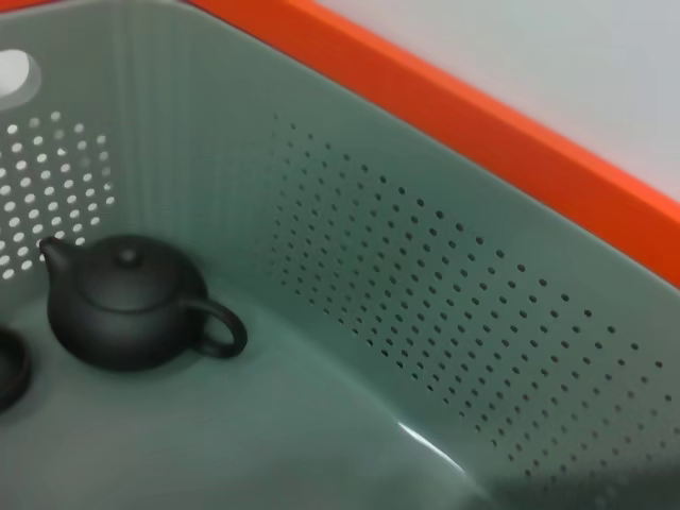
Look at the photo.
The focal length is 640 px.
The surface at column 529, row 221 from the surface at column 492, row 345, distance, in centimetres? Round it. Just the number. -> 7
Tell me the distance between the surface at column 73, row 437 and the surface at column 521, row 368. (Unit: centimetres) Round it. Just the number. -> 22
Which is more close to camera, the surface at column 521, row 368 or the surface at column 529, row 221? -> surface at column 529, row 221
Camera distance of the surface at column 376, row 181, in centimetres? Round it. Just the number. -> 29
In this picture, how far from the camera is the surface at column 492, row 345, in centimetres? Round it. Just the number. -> 30
